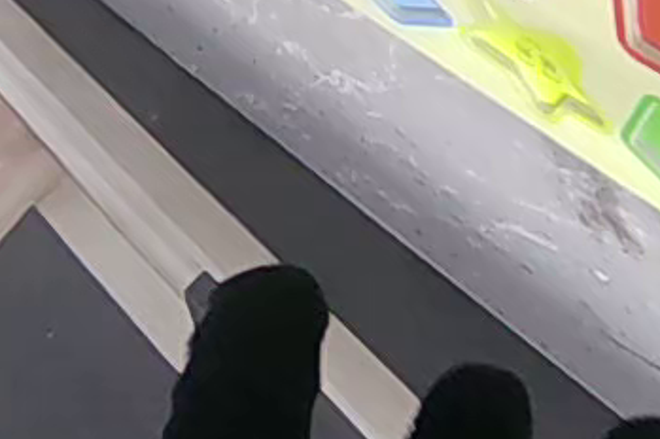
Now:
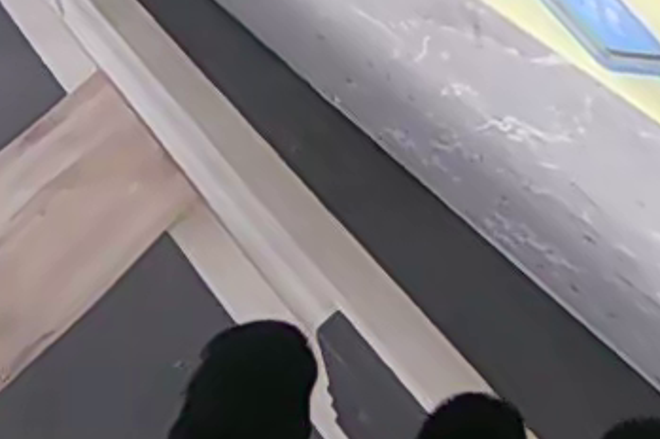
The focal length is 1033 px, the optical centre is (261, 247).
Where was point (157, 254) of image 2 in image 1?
[25, 229]
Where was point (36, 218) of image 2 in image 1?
out of view
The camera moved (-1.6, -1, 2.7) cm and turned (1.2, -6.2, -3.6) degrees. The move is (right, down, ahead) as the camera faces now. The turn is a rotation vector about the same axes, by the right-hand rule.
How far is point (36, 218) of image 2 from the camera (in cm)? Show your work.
Match in image 1: out of view, so can't triangulate
Estimated depth ~ 82.3 cm
